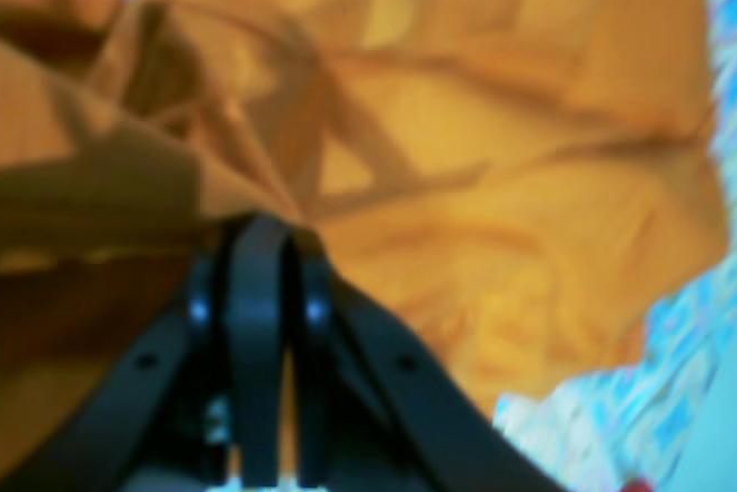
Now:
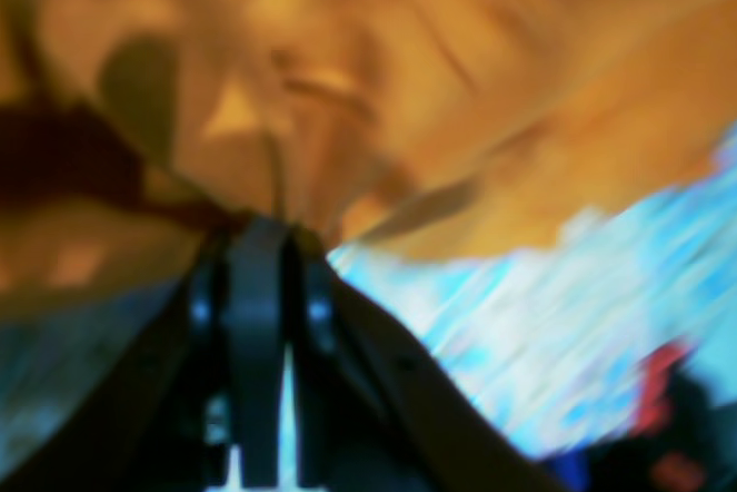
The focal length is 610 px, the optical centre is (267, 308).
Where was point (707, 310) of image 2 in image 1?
[666, 450]
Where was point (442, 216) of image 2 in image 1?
hidden
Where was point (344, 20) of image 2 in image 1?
hidden
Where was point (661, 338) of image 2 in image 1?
[625, 479]
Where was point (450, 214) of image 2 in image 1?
hidden
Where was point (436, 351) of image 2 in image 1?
out of view
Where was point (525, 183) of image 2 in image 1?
hidden
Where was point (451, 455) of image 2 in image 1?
on the gripper
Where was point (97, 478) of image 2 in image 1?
on the gripper
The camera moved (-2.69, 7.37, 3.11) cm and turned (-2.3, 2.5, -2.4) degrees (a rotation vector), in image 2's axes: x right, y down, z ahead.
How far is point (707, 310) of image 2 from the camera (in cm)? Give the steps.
Same point in image 1: (666, 450)
Lens distortion: small
Without the rotation = (666, 450) rotated by (2.3, -2.5, 2.4) degrees = (620, 436)
Shift in y = 436 - 310 = 126 px
Pixels from centre = 436 - 308 = 128 px
Depth = (focal length · move down - pixels from centre · move ahead) / shift = (610 · 7.37 - 128 · 3.11) / 126 = (4495.7 - 398.08) / 126 = 4097.62 / 126 = 32.5 cm
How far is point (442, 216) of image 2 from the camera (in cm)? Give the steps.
Same point in image 1: hidden, so can't triangulate
Depth by eye ≈ 18.2 cm
